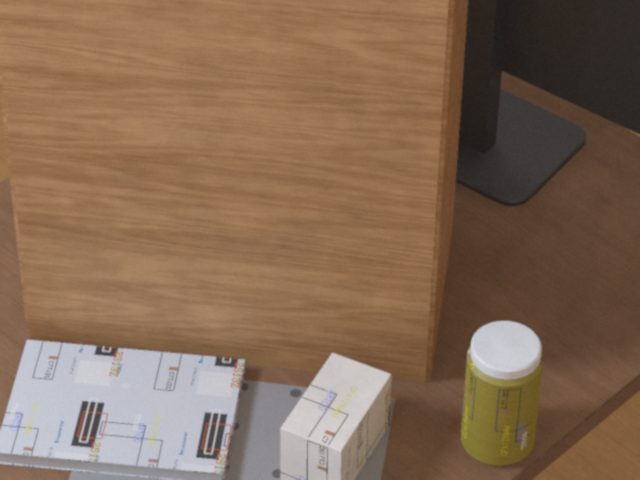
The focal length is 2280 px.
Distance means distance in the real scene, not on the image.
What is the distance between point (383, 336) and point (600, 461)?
126.8cm

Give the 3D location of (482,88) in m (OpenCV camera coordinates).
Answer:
(0.189, -0.176, 2.648)

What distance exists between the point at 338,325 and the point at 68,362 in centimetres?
29.5

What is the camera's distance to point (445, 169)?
7.496 feet

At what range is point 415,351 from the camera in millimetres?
2423

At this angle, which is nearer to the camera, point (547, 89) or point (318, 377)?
point (318, 377)

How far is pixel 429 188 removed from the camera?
7.415 feet

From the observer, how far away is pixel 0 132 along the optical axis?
13.646 ft

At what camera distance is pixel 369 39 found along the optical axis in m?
2.142

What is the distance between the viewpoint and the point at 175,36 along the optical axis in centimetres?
217.3

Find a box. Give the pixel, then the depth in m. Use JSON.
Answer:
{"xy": [336, 422], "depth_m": 2.303}

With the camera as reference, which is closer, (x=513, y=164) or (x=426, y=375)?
(x=426, y=375)

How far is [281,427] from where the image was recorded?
2298mm

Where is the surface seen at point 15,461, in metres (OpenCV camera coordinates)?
(-0.316, 0.230, 2.361)

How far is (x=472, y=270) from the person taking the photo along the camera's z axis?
8.469 feet

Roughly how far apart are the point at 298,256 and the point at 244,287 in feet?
0.257

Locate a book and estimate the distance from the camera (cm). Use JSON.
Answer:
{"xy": [122, 411], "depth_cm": 239.5}

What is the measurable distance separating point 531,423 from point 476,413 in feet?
0.200
